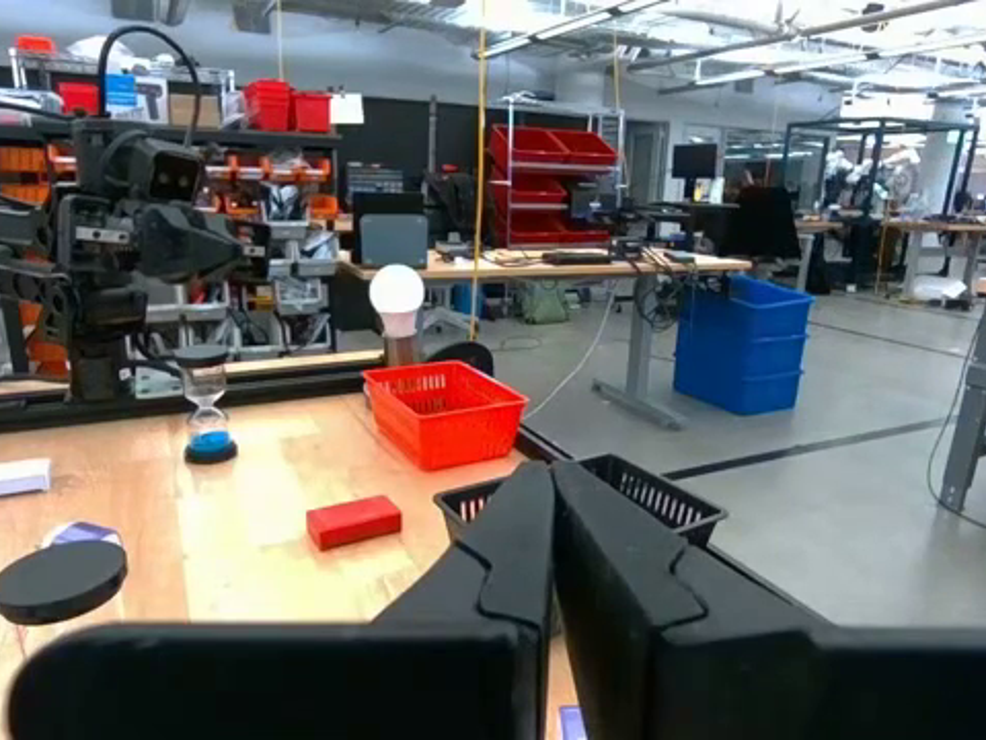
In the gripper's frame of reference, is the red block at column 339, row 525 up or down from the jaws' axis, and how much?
20.5 cm down

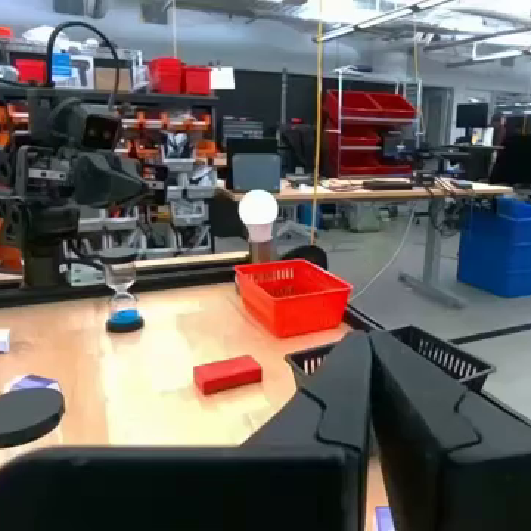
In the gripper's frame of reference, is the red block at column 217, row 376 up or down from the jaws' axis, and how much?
20.5 cm down

